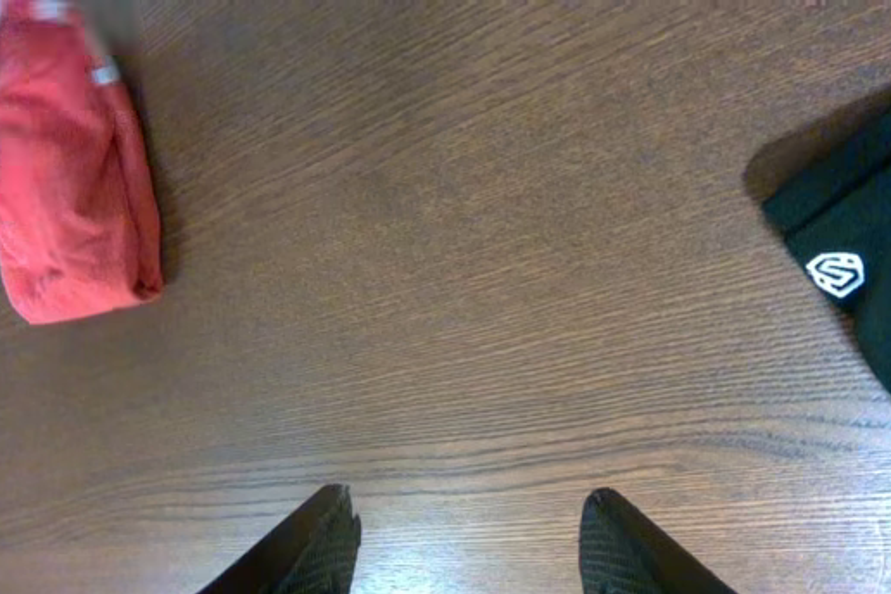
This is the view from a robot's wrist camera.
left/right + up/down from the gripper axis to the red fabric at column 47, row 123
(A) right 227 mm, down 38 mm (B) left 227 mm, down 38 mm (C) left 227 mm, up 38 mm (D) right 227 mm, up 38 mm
(C)
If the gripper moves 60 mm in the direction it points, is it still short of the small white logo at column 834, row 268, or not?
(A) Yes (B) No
(A)
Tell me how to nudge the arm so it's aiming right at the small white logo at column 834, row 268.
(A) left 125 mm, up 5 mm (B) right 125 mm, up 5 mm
(B)
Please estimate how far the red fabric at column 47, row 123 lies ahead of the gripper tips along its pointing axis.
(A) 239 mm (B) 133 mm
(A)
